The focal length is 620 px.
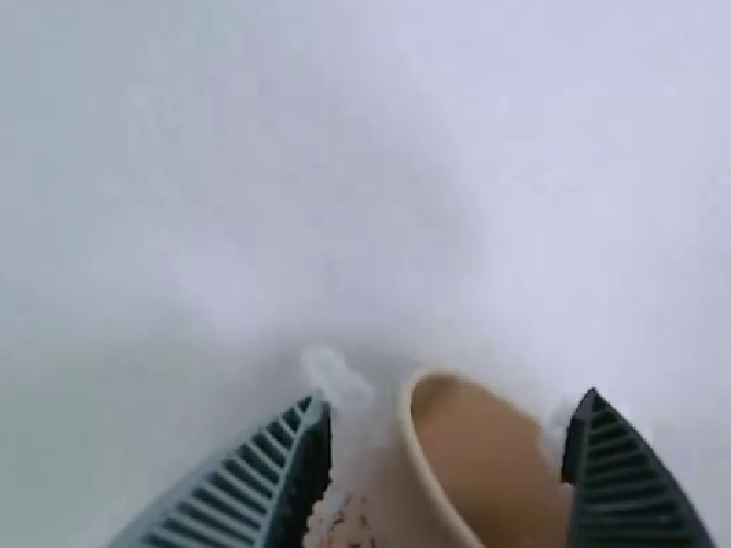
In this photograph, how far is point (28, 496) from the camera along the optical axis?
0.174 m

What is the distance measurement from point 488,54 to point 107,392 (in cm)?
12.9

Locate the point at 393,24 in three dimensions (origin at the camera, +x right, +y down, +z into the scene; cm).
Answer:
(0.6, -5.7, 14.5)

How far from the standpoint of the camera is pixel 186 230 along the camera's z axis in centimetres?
15.6

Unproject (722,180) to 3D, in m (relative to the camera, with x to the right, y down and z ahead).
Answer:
(0.088, -0.023, 0.157)

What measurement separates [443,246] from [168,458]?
0.312ft

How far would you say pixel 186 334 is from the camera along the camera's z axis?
16.3 centimetres

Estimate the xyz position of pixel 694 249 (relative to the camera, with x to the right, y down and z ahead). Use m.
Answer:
(0.084, -0.006, 0.162)

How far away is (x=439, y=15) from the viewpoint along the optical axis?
14.5cm

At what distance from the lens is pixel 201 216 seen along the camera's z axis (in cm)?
15.5

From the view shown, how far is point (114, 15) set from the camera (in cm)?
14.2

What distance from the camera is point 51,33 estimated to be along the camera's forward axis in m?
0.143

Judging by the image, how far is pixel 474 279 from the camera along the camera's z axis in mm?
162

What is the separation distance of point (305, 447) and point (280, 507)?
0.65 inches

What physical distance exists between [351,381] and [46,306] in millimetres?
81

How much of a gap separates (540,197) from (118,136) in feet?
0.340

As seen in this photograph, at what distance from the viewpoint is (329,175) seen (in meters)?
0.153

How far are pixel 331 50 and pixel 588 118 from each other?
0.207 ft
